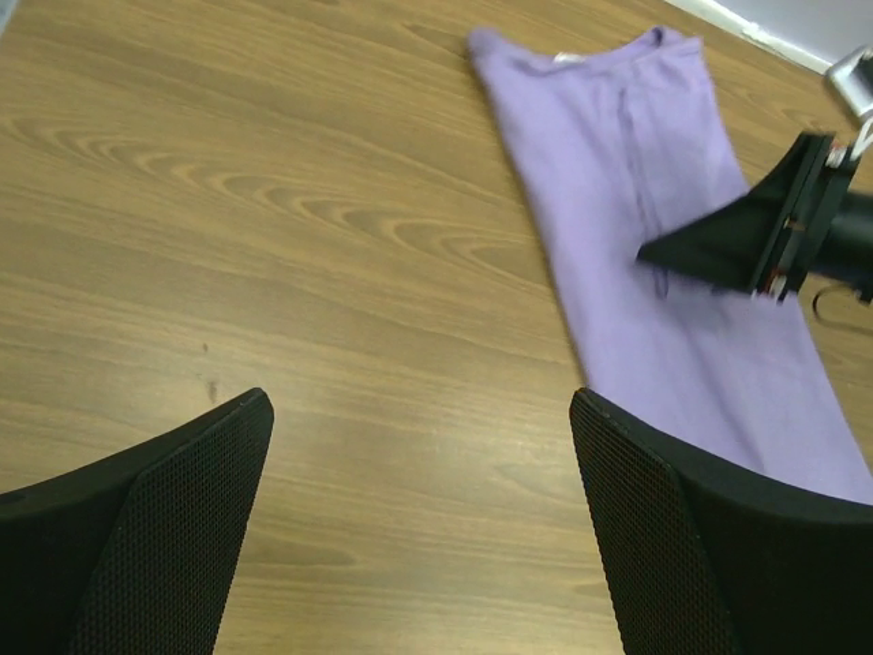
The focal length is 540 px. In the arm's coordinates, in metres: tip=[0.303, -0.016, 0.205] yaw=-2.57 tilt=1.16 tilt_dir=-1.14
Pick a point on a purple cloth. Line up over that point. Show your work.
Purple cloth: at (617, 142)
Going straight down, the gripper lands at: (334, 443)
Offset right in the picture ≈ 0.218 m
Offset up in the picture ≈ 0.247 m
Picture right, in the arm's axes = (cos(yaw), sin(yaw)) = (cos(-2.57), sin(-2.57)) = (-0.841, -0.541)
Picture up, in the arm's axes = (-sin(yaw), cos(yaw)) = (0.541, -0.841)
Move = offset right × picture right + offset up × picture up = 0.218 × (-0.841, -0.541) + 0.247 × (0.541, -0.841) = (-0.050, -0.326) m
Target = tip + move = (0.303, -0.016) + (-0.050, -0.326) = (0.253, -0.342) m
Length of the move = √((-0.050)² + (-0.326)²) = 0.330 m
Lined up before the move (within 0.02 m)? 0.330 ≥ 0.02, so no
